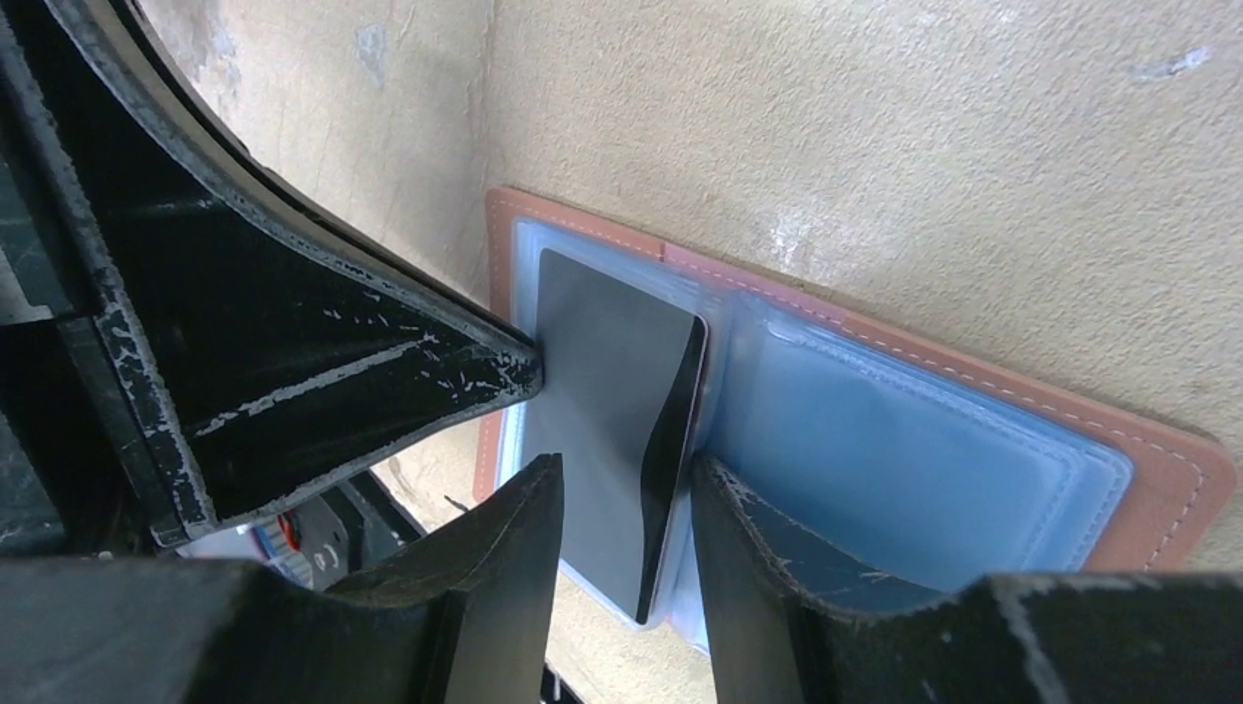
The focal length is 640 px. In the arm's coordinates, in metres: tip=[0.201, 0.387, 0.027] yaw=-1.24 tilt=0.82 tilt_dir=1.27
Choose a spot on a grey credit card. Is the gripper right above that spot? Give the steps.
Grey credit card: pixel (610, 411)
Spot straight below the gripper: (653, 456)
Offset right in the image ≈ -0.013 m
Offset up in the image ≈ 0.008 m
Image right, in the arm's axes = (cos(yaw), sin(yaw)) = (cos(-1.24), sin(-1.24)) = (0.325, -0.946)
Image up, in the arm's axes = (-sin(yaw), cos(yaw)) = (0.946, 0.325)
Move = offset right × image right + offset up × image up = -0.013 × (0.325, -0.946) + 0.008 × (0.946, 0.325) = (0.003, 0.015) m
Goal = tip + move = (0.201, 0.387) + (0.003, 0.015) = (0.204, 0.402) m
Distance to move = √(0.003² + 0.015²) = 0.015 m
Lined up (within 0.02 m)? 0.015 < 0.02, so yes
